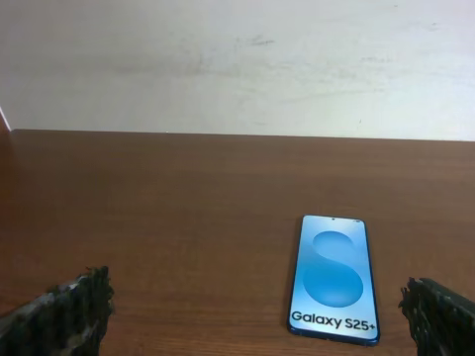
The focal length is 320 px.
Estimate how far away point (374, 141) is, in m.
0.604
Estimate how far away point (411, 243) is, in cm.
35.9
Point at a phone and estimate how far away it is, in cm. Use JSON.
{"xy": [332, 303], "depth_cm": 28.7}
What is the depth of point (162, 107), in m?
0.619
